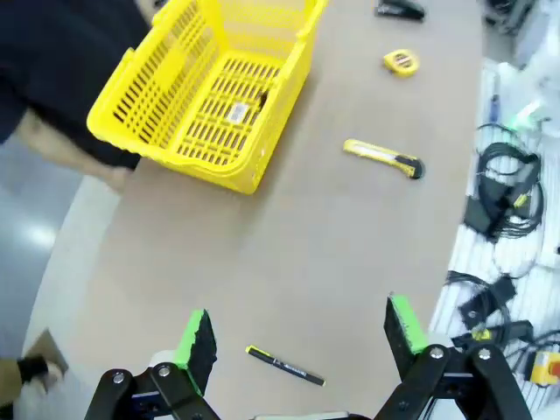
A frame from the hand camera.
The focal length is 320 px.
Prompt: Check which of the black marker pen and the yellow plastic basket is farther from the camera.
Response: The yellow plastic basket

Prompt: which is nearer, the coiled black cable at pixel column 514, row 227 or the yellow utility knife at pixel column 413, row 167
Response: The yellow utility knife

